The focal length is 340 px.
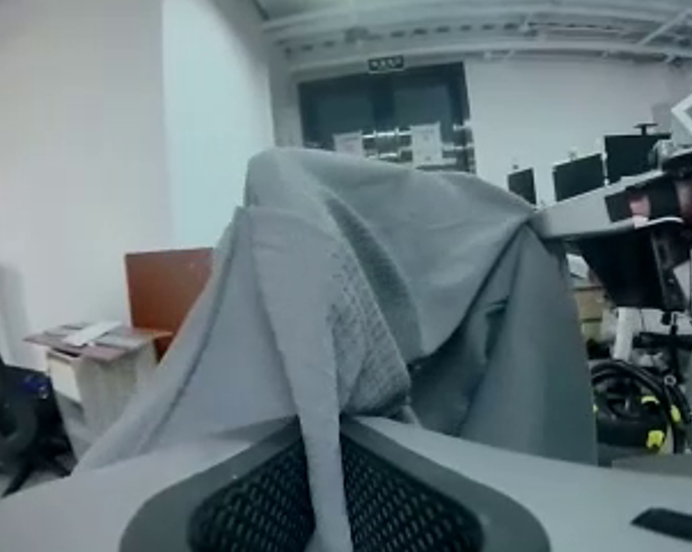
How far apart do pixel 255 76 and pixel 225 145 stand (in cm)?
87.5

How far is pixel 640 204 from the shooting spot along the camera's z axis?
199 mm

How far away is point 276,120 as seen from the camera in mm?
3188

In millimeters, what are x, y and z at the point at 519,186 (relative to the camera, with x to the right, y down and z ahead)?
(1553, -774, 2876)

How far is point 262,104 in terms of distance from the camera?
2.396m

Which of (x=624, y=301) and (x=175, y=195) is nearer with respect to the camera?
(x=624, y=301)

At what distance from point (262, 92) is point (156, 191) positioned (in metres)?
1.558

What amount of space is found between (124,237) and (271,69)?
2383 mm

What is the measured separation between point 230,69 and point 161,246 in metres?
1.258

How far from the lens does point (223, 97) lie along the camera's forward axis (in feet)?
5.749

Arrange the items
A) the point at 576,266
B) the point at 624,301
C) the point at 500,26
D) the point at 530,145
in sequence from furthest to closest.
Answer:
the point at 530,145, the point at 500,26, the point at 576,266, the point at 624,301

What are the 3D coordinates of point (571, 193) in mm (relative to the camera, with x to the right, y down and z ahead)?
(1363, -471, 1864)

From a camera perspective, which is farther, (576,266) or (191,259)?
(576,266)

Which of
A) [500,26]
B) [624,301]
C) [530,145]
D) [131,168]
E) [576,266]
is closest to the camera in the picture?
[624,301]

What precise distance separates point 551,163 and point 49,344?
14.391 ft

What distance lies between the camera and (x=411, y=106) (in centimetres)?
357.1

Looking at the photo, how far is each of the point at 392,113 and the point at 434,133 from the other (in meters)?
0.517

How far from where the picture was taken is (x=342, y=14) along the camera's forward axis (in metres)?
2.397

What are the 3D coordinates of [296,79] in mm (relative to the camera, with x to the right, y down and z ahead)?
(-554, -2292, 3616)

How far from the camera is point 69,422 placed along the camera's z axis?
1060 millimetres

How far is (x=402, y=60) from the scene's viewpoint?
9.313 ft

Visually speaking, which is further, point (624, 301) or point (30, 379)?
point (30, 379)

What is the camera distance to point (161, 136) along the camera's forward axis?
124.6 centimetres
